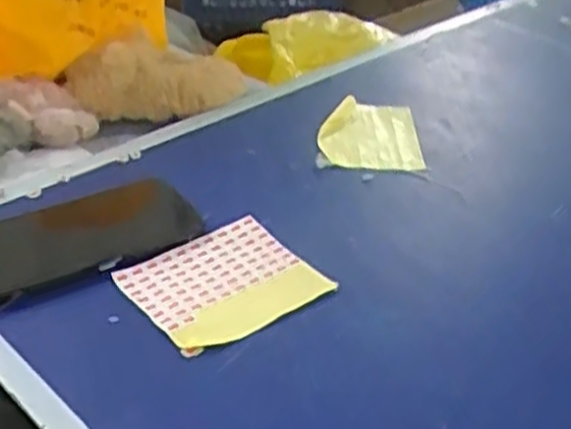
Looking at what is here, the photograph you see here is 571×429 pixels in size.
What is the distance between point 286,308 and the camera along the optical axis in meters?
0.508

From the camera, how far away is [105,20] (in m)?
0.758

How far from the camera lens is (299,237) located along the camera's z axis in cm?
58.0

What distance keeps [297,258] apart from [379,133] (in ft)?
0.667

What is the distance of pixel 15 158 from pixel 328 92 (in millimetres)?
303

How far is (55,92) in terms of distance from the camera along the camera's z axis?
0.768 metres

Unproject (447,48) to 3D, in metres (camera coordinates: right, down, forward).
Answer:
(0.184, -0.188, 0.890)

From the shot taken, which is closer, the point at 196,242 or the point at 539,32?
the point at 196,242

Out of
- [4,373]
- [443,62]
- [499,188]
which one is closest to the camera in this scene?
[4,373]

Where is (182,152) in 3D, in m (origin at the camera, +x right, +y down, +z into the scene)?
(-0.090, -0.055, 0.672)

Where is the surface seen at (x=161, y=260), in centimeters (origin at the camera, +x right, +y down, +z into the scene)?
(-8.6, 3.2, 53.2)

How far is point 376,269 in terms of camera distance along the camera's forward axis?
0.552m

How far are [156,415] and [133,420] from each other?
13mm

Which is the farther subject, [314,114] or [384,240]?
[314,114]

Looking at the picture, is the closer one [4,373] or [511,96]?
[4,373]

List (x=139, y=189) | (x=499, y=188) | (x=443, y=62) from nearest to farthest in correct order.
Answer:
(x=139, y=189)
(x=499, y=188)
(x=443, y=62)

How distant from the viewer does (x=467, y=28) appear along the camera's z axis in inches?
37.77

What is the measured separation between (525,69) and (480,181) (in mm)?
236

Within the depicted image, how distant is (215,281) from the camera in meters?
0.526

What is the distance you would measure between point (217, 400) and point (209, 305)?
3.23 inches

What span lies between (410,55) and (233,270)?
1.423ft

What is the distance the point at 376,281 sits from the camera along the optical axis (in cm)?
54.0

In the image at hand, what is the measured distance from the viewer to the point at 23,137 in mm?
709
